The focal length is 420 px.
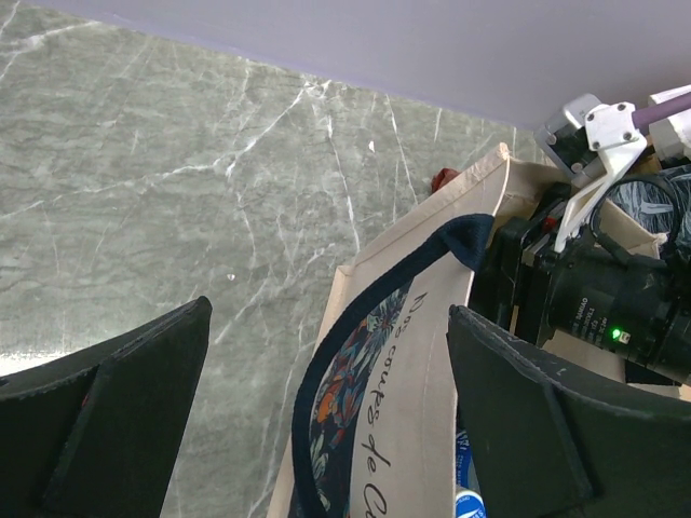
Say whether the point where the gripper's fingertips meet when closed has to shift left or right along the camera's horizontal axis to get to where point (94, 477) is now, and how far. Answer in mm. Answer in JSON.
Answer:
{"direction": "left", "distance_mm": 43}

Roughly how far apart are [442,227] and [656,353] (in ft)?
0.427

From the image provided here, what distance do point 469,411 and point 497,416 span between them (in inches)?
0.91

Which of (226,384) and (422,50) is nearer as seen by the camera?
(226,384)

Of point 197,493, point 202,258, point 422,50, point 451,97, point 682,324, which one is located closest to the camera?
point 682,324

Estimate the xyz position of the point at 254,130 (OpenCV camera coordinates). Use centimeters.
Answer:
(-10.2, -15.0, 48.0)

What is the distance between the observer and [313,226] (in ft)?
1.559

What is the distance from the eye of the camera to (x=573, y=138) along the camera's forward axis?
8.42 inches

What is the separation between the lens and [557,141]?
219 mm

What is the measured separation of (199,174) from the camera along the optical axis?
1.435 feet

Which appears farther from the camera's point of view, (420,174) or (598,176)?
(420,174)

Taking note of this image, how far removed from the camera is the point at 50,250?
0.360 metres

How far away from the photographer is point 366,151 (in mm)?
538

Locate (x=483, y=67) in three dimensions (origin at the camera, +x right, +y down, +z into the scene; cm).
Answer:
(18.5, -25.8, 55.8)

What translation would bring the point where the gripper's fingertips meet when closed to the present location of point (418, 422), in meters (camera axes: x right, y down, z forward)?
(0.041, 0.058, 0.048)

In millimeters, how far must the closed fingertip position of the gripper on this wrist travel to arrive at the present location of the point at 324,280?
313

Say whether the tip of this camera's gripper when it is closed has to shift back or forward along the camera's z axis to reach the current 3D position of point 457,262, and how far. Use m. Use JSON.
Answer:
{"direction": "forward", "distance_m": 0.075}

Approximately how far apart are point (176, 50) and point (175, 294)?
27.8 centimetres

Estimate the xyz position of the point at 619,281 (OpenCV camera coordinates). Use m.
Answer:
(0.151, 0.011, 0.230)

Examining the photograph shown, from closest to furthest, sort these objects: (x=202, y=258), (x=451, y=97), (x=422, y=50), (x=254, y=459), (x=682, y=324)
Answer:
(x=682, y=324) → (x=254, y=459) → (x=202, y=258) → (x=422, y=50) → (x=451, y=97)

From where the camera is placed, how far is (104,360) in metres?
0.090

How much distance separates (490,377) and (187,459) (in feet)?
1.103

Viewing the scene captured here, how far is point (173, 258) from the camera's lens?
0.402 meters

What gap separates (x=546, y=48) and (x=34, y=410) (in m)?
0.634

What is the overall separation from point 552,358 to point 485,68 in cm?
56.2

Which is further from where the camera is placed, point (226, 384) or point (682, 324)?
point (226, 384)

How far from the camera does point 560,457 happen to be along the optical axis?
0.230 feet
